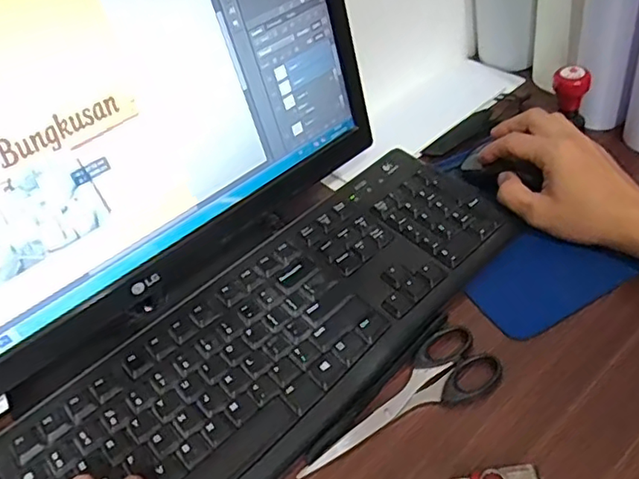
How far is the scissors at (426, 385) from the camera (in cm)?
39.3
